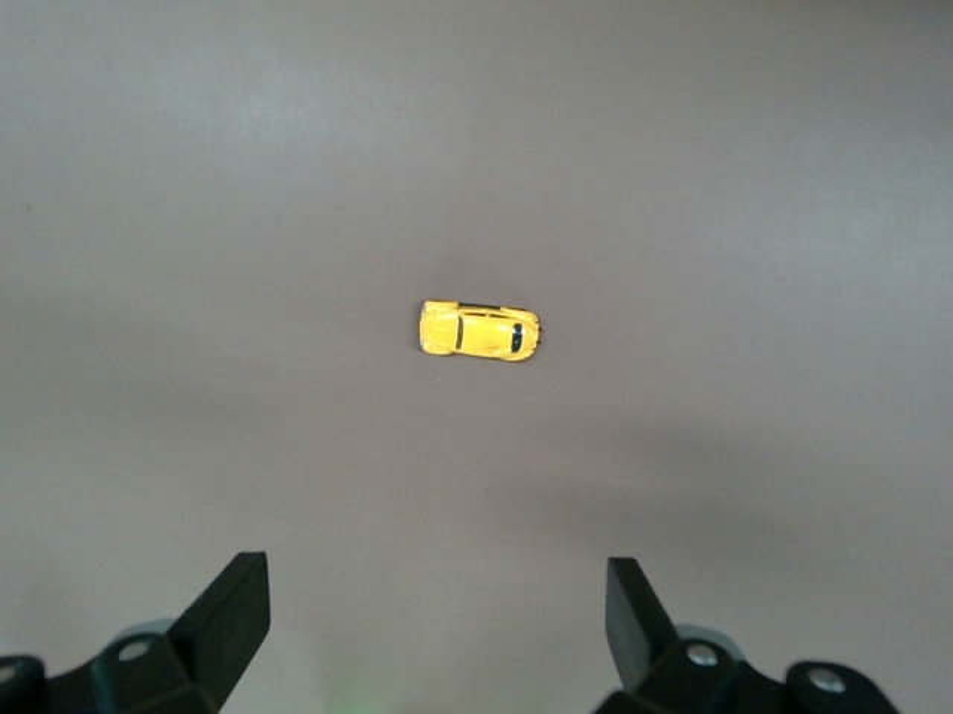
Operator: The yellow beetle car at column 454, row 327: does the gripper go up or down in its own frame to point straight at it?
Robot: up
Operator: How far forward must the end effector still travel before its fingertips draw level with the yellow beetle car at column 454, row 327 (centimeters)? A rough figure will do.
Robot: 34
